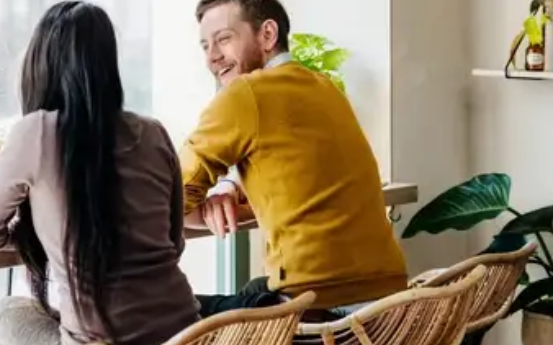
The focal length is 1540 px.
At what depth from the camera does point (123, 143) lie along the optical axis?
3.01m

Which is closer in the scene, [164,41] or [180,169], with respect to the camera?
[180,169]

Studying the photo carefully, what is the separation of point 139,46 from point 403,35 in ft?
2.49

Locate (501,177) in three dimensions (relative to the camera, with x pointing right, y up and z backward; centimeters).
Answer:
(64, -1, -439)

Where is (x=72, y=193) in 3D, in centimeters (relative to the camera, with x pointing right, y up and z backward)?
(-38, -4, -291)

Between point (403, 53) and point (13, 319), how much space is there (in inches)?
67.3

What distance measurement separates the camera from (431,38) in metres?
4.56

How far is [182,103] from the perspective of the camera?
4433mm

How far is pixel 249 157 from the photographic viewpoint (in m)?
3.54

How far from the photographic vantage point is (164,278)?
306 centimetres

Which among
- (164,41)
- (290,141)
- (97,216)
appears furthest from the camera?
(164,41)

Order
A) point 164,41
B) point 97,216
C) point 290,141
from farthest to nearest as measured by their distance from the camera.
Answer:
point 164,41, point 290,141, point 97,216

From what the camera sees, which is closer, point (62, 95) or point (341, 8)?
point (62, 95)

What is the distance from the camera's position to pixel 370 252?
3.56 m

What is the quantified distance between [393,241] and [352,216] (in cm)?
18

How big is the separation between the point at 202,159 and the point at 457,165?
4.69 feet

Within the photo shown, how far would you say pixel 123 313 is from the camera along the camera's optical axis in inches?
118

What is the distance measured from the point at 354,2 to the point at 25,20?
3.34ft

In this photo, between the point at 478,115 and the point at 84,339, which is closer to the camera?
the point at 84,339

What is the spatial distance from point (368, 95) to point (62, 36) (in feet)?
5.19

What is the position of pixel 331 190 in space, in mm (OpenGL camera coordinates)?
(125, -41, -3523)

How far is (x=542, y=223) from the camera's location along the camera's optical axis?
429 cm

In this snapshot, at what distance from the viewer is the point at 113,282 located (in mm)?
2983
